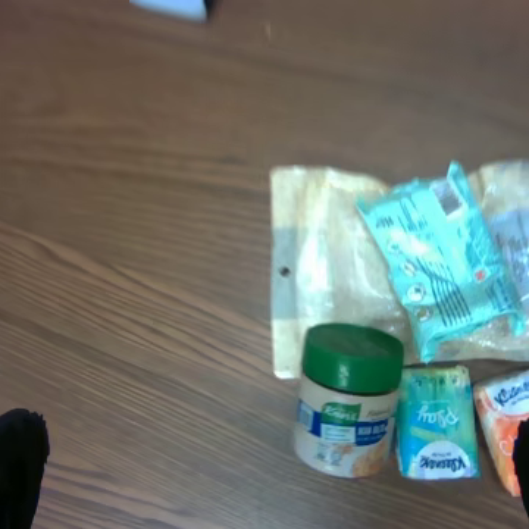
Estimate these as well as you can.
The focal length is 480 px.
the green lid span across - 0.061 m.
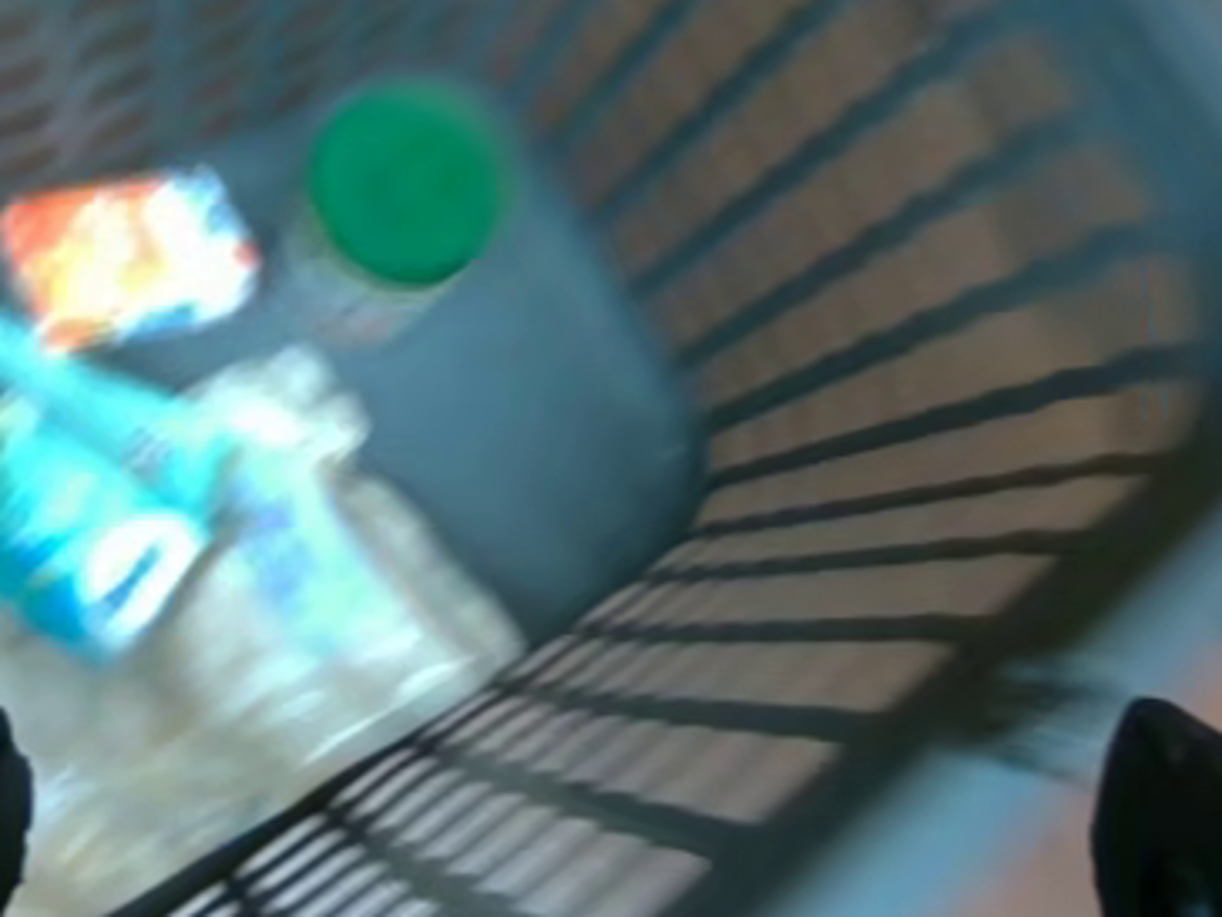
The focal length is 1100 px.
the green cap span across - 0.069 m.
